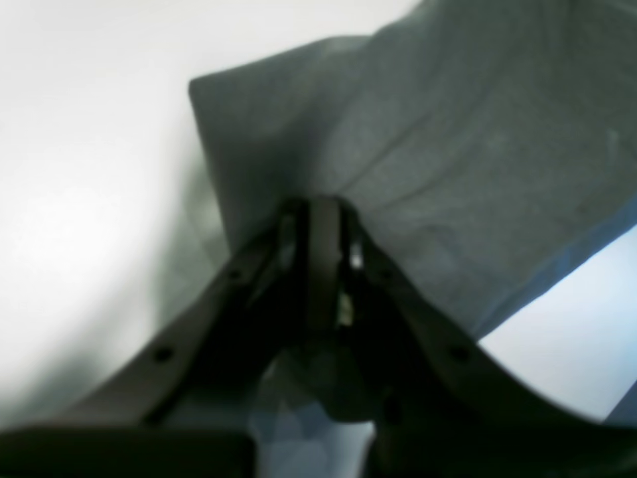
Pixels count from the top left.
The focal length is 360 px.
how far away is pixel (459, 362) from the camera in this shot 2.5 inches
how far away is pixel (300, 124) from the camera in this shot 4.8 inches
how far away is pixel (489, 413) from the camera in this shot 2.1 inches
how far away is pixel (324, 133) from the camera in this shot 4.9 inches
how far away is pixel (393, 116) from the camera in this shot 5.2 inches
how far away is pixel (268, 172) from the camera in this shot 4.8 inches
